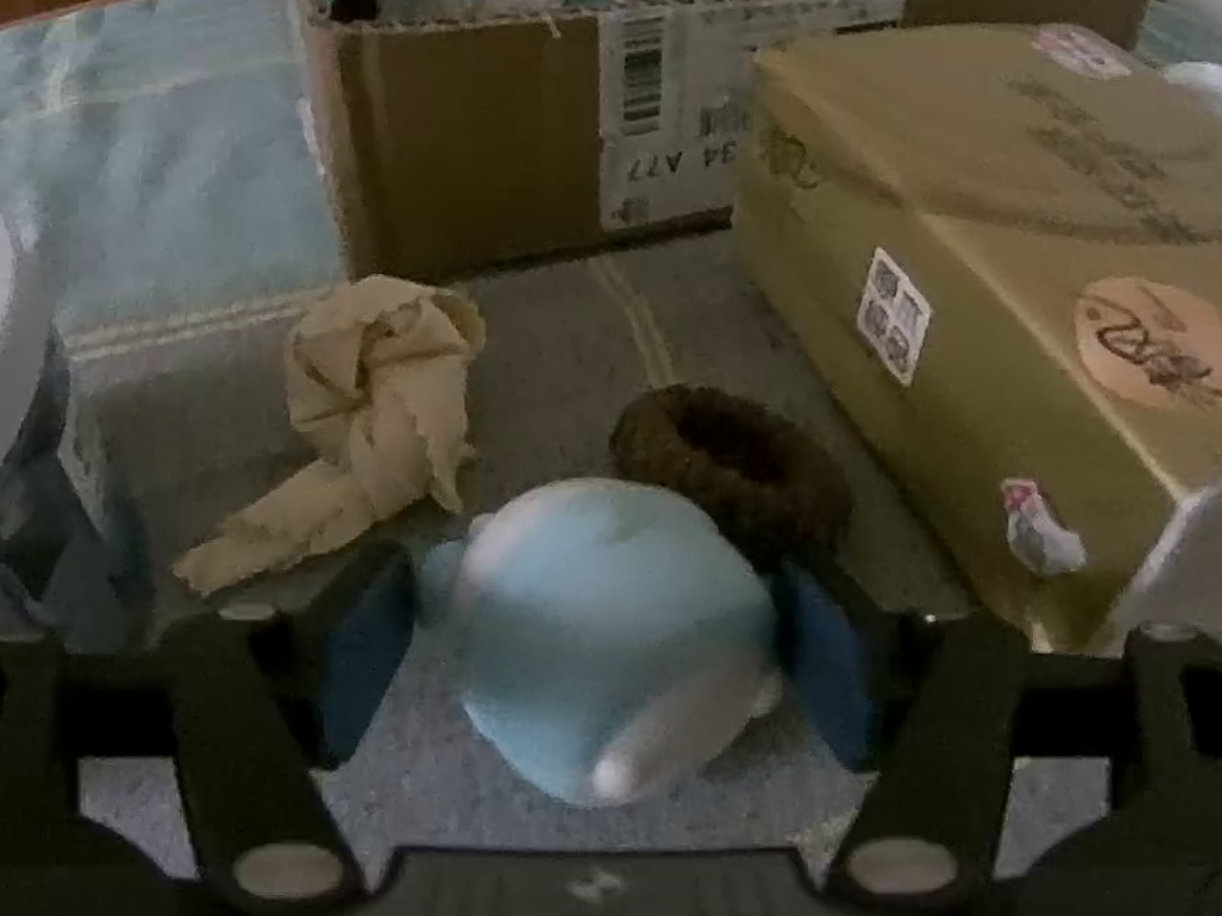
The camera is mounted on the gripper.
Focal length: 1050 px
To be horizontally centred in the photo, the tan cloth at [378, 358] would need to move right.
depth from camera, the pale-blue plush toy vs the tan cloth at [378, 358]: closer
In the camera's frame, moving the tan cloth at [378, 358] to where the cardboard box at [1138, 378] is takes 11.6cm to the right, 0.1cm down and 4.6cm back.
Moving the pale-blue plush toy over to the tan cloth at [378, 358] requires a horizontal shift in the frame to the left.
